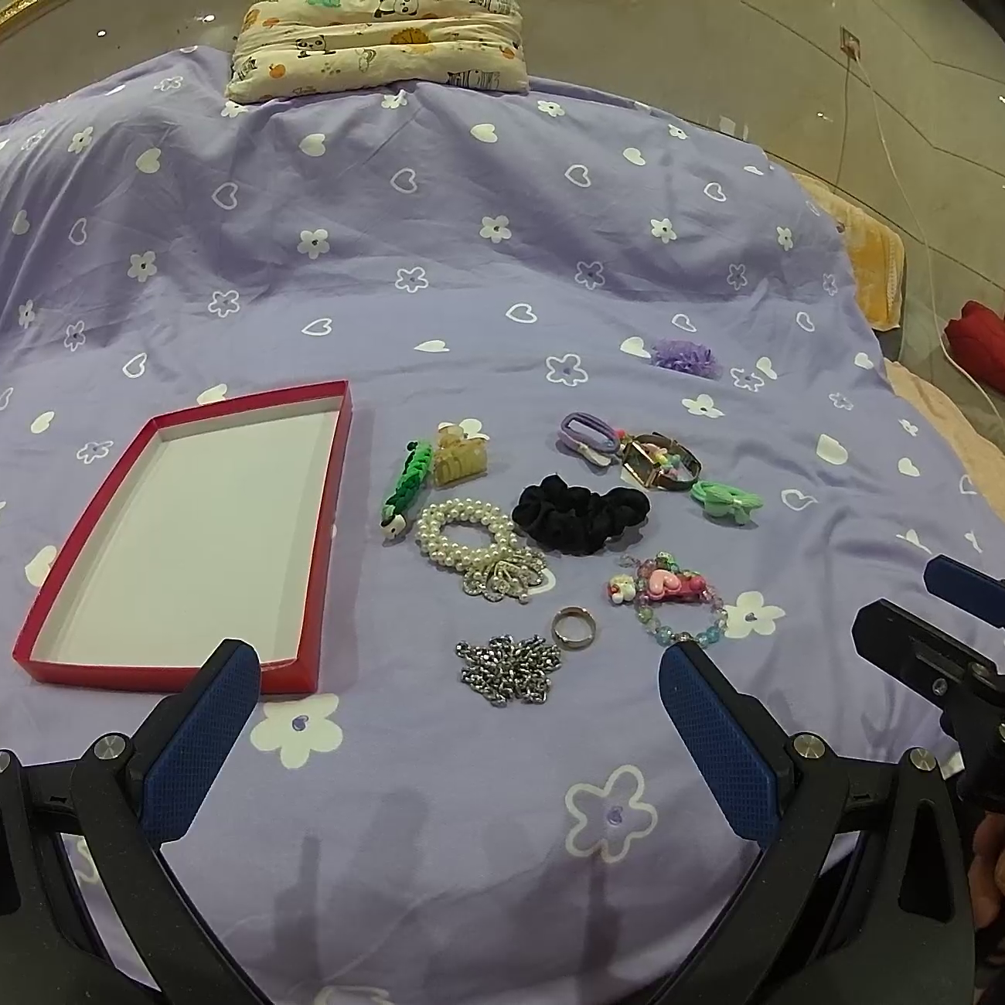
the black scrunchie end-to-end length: 8 cm
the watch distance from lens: 36 cm
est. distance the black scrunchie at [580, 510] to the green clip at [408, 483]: 11 cm
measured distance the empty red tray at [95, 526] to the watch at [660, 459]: 46 cm
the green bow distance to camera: 30 cm
